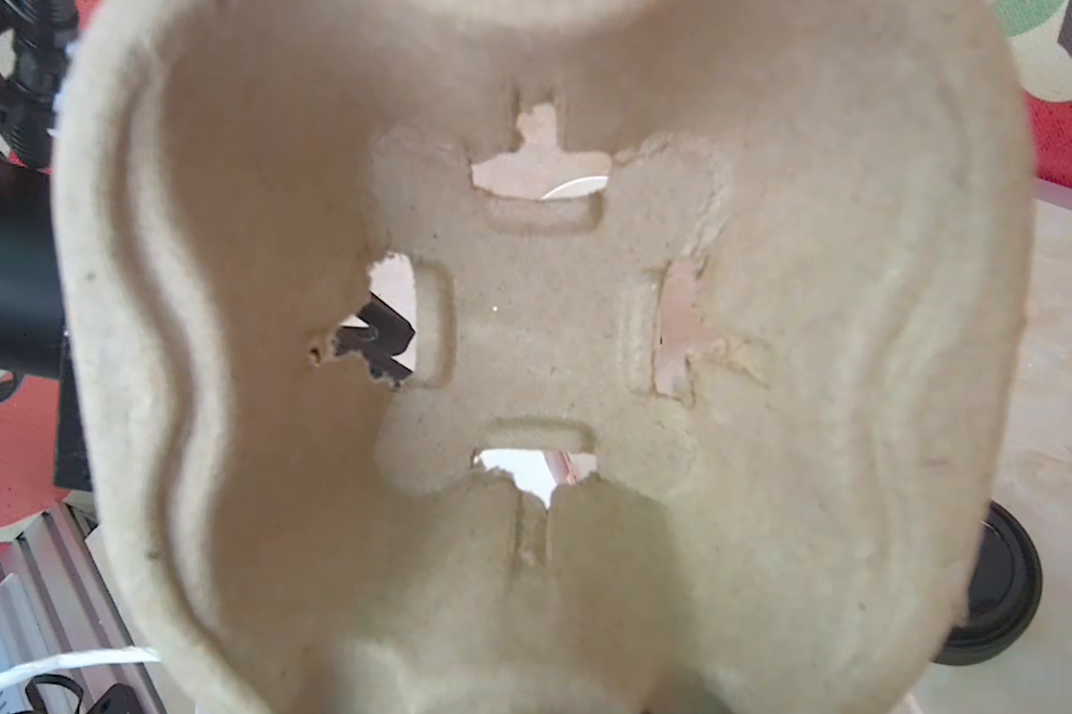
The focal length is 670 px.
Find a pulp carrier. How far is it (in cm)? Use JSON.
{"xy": [541, 319], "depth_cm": 11.9}
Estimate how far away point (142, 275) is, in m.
0.08
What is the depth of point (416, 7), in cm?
7.5
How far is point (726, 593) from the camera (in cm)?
10.1
